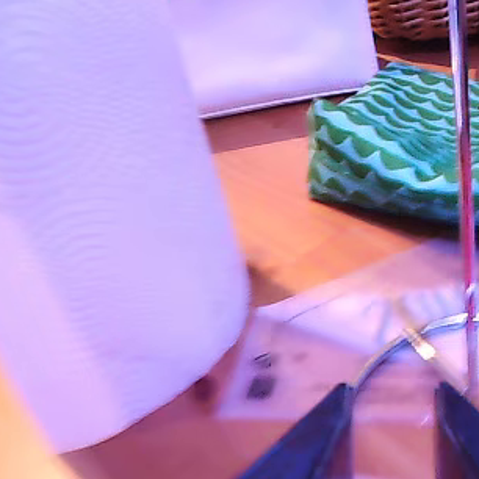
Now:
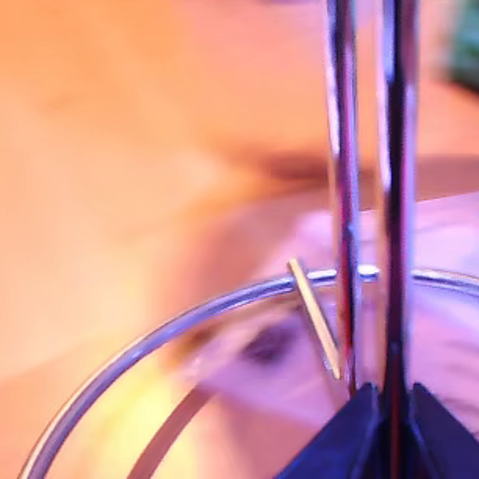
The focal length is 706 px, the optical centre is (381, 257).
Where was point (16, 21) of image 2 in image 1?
out of view
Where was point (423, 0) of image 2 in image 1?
[285, 143]
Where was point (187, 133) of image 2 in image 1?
hidden
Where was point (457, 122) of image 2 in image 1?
[328, 229]
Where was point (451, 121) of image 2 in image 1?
[324, 228]
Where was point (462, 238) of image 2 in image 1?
[347, 300]
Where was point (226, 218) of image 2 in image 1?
hidden
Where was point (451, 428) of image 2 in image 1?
on the gripper
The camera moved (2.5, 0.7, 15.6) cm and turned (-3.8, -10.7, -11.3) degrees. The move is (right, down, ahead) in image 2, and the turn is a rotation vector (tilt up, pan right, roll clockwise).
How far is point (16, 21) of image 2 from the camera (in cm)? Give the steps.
In image 1: out of view, so can't triangulate
Depth by eye: about 37.0 cm
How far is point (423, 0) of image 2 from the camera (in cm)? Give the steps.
In image 1: (285, 143)
Lens distortion: small
Corrected for the turn = (285, 143) rotated by (3.8, 10.7, 11.3) degrees = (445, 91)
Parallax in y = 91 - 0 = 91 px
Pixels from centre = 91 - 257 = -166 px
Depth = (focal length * move down - pixels from centre * move ahead) / parallax = (706 * 0.7 - (-166) * 15.6) / 91 = (494.2 - (-2589.6)) / 91 = 3083.8 / 91 = 33.9 cm
